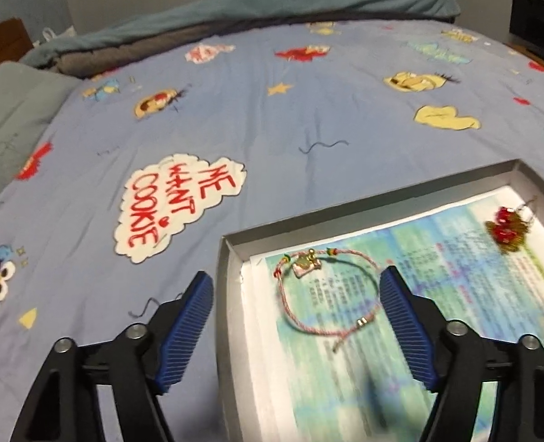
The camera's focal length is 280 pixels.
Which has more distance from the camera: the surface at x=311, y=89 or the surface at x=155, y=58?
a: the surface at x=311, y=89
b: the surface at x=155, y=58
b
Relative to the surface at x=327, y=375, how far back does the surface at x=347, y=253 sit?
a: 3.2 centimeters
b: 5.7 centimeters
c: 1.9 centimeters
d: 1.1 centimeters
b
Tell which is farther away: the surface at x=131, y=283 or the surface at x=415, y=330.
a: the surface at x=131, y=283
b: the surface at x=415, y=330
a
At what distance from the camera does the surface at x=474, y=191 appear?
a: 9.6 centimeters
b: 14.2 centimeters
c: 21.0 centimeters
d: 31.1 centimeters
c
